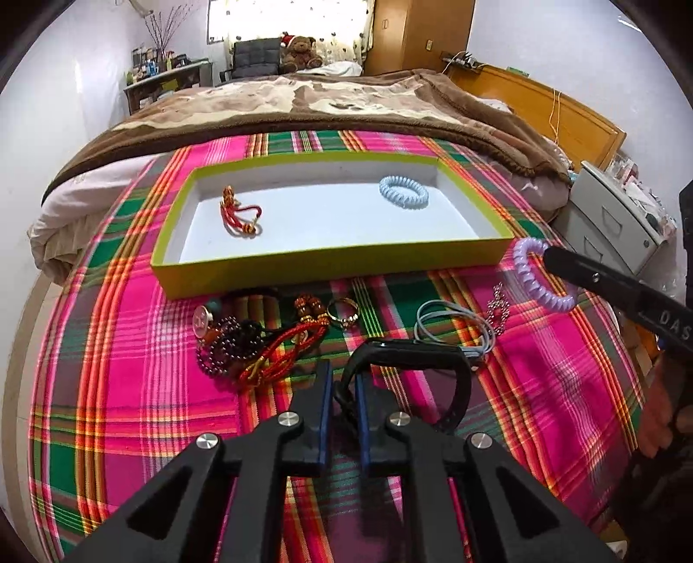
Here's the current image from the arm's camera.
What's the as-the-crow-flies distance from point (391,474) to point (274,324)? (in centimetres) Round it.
Best guess: 12 centimetres.
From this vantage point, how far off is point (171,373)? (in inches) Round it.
Point (171,373) sits about 5 inches away.
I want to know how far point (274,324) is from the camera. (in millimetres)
Maybe 160 millimetres.
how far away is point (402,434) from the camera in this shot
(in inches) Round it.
It's 3 inches away.
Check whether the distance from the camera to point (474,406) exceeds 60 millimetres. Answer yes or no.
yes
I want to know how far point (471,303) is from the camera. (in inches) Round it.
Its depth is about 7 inches.
